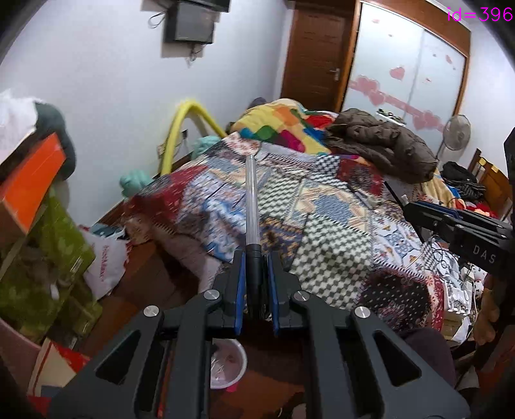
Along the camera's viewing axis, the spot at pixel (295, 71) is 242 centimeters out.
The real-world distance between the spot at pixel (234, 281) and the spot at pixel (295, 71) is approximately 318 centimeters.
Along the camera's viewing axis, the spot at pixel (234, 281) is 9 centimeters out.
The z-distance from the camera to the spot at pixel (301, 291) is 8 centimeters.
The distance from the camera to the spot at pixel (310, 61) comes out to 223 centimeters.
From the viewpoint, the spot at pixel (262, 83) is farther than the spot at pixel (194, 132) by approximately 76 centimeters.
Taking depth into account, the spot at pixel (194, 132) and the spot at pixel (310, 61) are 214 centimeters apart.
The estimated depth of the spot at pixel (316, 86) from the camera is 244 centimeters.
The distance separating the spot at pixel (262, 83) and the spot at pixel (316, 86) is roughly 88 centimeters.
